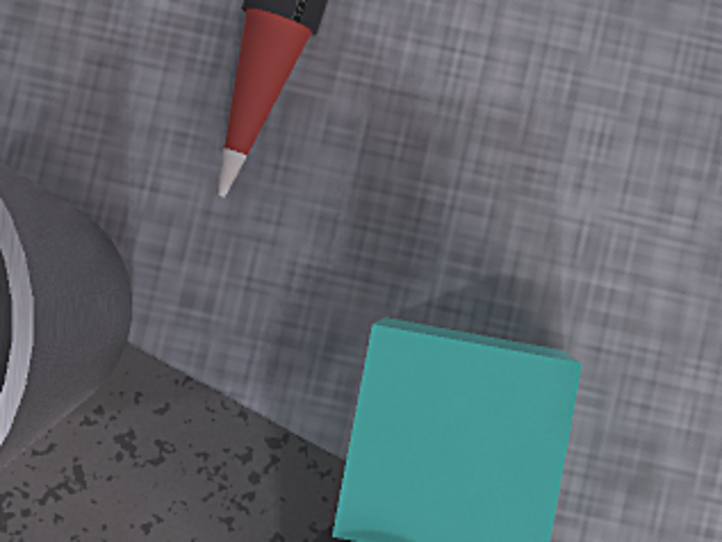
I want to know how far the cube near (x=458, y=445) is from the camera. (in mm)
238 millimeters.

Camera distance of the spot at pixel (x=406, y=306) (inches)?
11.0 inches.

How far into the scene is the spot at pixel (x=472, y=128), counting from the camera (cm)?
27.9 centimeters.

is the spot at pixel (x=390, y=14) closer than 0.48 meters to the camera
Yes.

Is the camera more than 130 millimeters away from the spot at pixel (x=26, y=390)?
Yes.

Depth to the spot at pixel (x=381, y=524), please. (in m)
0.239 meters.

